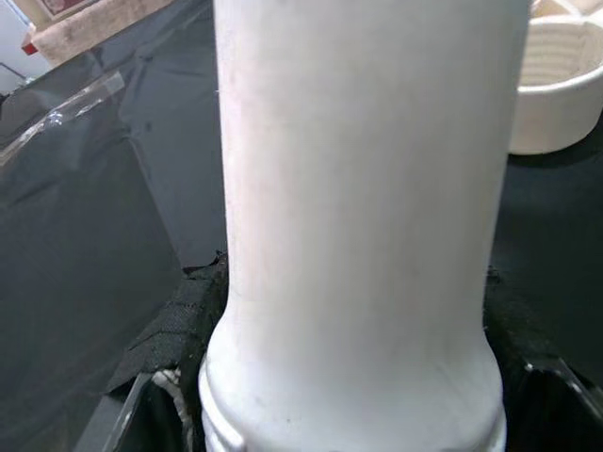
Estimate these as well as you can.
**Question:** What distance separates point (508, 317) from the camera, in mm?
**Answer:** ~69 mm.

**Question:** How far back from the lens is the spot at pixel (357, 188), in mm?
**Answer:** ~52 mm.

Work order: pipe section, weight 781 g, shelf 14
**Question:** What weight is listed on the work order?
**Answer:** 781 g

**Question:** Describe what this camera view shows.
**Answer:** A large, smooth white object fills the middle of the view, with dark gripper parts on either side of its lower end. Behind it is a black, slightly wrinkled surface with a strip of clear tape on the left. Part of a round, cream-colored container can be seen at the upper right.

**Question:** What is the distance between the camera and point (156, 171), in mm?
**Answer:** ~277 mm.

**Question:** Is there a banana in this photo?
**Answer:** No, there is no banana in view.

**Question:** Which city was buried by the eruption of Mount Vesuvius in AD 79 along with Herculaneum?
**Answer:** Pompeii

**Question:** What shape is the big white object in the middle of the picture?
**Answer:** It is roughly a cylinder that flares out toward the bottom.

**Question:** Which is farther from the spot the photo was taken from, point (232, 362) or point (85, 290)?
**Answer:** Point (85, 290).

